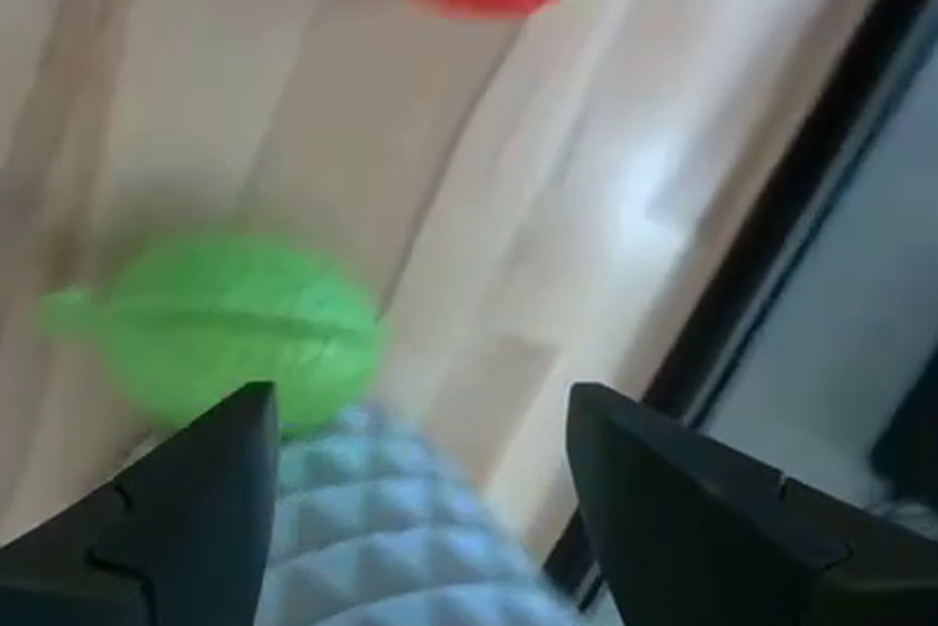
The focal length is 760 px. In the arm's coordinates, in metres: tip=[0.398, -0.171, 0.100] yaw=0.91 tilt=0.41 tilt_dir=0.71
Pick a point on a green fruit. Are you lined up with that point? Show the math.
Green fruit: at (231, 310)
Going straight down, the gripper lands at: (251, 195)
Offset right in the image ≈ -0.016 m
Offset up in the image ≈ -0.012 m
Image right, in the arm's axes = (cos(yaw), sin(yaw)) = (cos(0.91), sin(0.91)) = (0.614, 0.790)
Image up, in the arm's axes = (-sin(yaw), cos(yaw)) = (-0.790, 0.614)
Move = offset right * image right + offset up * image up = -0.016 * (0.614, 0.790) + (-0.012) * (-0.790, 0.614) = (0.000, -0.020) m
Goal = tip + move = (0.398, -0.171) + (0.000, -0.020) = (0.398, -0.191) m
Distance to move = sqrt(0.000^2 + (-0.020)^2) = 0.02000 m
Lined up (within 0.02 m)? 0.02000 >= 0.02, so no
